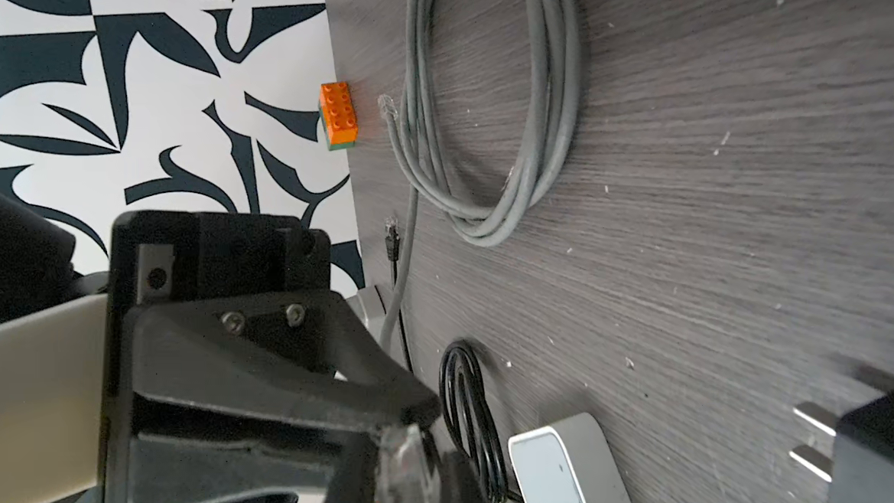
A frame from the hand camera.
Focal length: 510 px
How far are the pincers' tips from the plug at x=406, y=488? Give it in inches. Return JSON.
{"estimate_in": 0.6}
